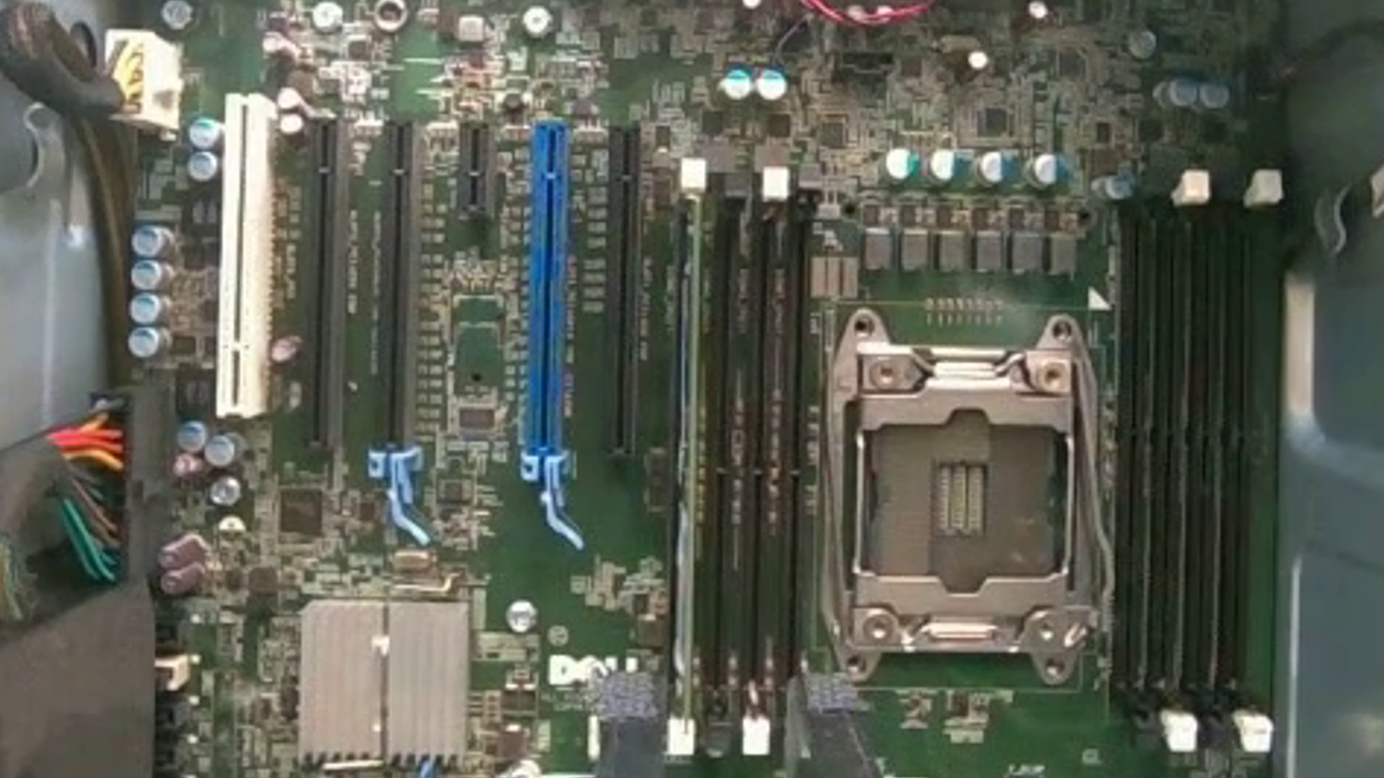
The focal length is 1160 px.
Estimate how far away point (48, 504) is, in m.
0.276
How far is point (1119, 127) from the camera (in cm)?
32.8
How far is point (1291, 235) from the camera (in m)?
0.326
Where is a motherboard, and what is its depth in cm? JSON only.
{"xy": [665, 329], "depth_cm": 32.4}
